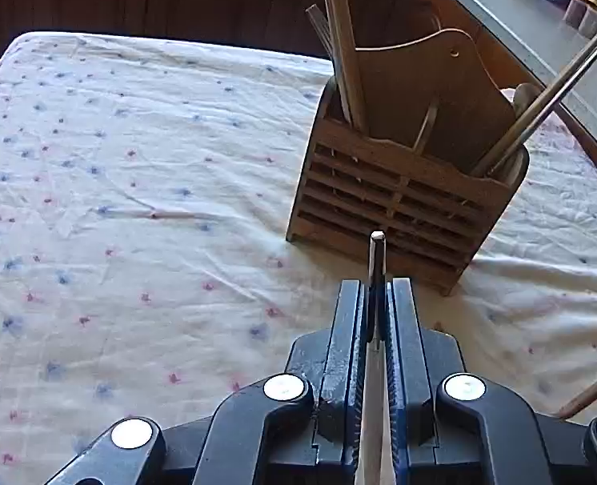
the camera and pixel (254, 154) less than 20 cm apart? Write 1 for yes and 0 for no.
0
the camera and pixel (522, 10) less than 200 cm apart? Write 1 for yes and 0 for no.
1
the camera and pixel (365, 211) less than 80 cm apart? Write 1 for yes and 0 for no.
1
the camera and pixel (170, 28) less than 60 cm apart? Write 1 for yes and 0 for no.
0
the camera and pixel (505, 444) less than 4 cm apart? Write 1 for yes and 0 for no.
0
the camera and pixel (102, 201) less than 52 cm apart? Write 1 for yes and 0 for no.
1
